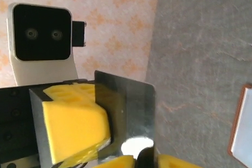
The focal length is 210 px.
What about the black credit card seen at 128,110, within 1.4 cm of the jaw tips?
no
